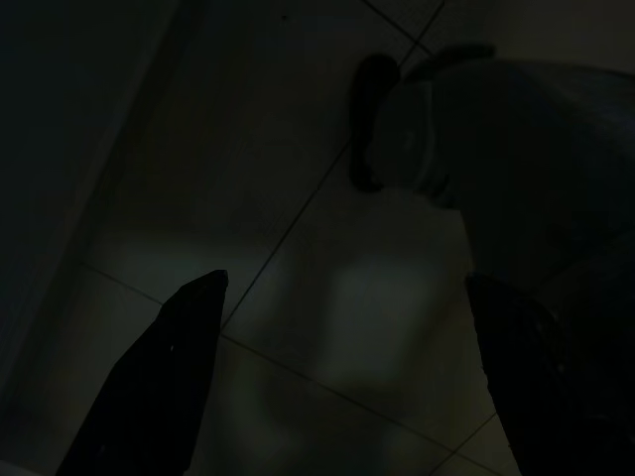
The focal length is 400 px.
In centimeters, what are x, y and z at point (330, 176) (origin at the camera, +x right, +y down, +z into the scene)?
(1.9, -9.1, 57.5)

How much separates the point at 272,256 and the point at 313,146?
17.9cm

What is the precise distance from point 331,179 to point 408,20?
0.756 feet

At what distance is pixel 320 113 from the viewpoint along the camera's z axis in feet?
1.793

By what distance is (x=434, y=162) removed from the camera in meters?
0.245

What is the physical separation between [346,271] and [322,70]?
296 mm

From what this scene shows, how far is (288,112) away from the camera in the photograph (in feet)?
1.784

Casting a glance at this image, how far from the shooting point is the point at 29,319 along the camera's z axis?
51.5 centimetres

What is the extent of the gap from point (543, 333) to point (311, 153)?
51.1cm

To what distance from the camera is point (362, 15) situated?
50.0cm

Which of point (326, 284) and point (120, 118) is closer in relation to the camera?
point (120, 118)

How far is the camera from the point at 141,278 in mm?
627

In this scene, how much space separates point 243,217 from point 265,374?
292mm

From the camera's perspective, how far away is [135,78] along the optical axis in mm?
435

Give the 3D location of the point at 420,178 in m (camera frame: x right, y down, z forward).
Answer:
(0.067, -0.039, 0.260)

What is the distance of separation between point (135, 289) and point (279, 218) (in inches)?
10.23

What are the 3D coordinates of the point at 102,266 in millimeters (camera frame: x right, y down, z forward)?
(-336, 43, 617)

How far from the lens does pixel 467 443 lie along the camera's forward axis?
0.794m

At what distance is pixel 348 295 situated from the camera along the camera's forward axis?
2.114 ft
